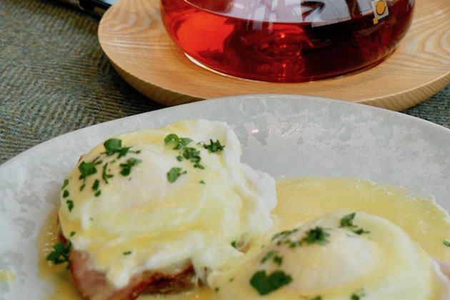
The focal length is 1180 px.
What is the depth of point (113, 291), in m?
0.509
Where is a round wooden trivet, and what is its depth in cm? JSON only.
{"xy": [376, 85], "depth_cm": 66.4}
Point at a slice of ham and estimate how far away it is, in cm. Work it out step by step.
Position in the image: (133, 288)
Edge pixels: (74, 281), (194, 284)
Size in pixels = √((194 - 74)² + (284 - 281)²) = 120 px
Real size ≈ 5.3 cm
Distance from the camera = focal length × real size / size in pixels = 1180 × 5.3 / 120 = 52.1 cm
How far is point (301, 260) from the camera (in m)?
0.493
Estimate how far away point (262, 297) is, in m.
0.486
